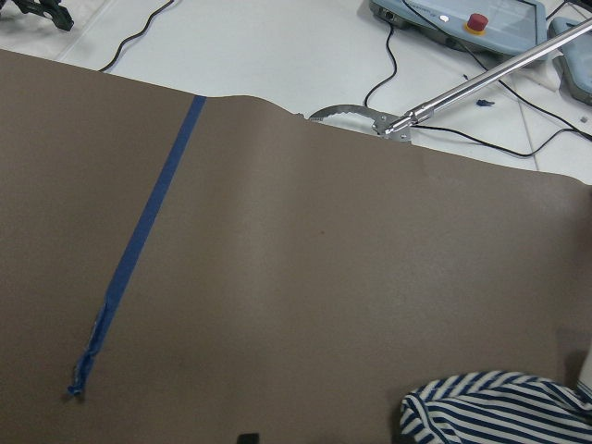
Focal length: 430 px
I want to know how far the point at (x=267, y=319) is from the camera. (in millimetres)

267 millimetres

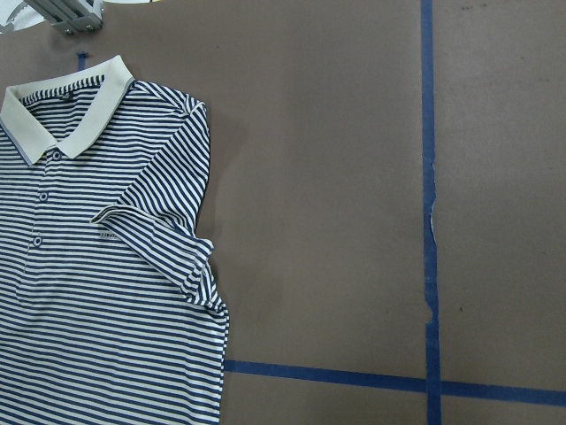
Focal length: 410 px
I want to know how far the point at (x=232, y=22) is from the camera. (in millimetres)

447 millimetres

